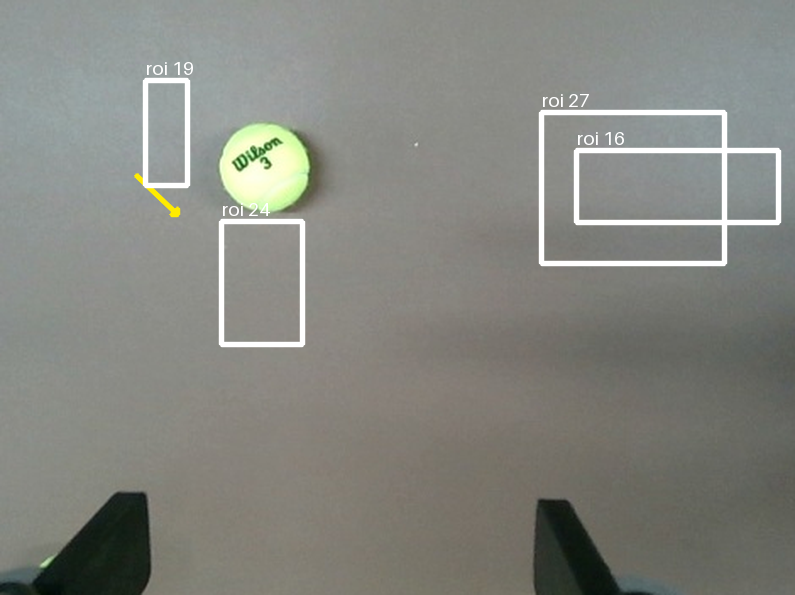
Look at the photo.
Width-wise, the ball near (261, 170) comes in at 7 cm.
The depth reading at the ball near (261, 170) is 49 cm.
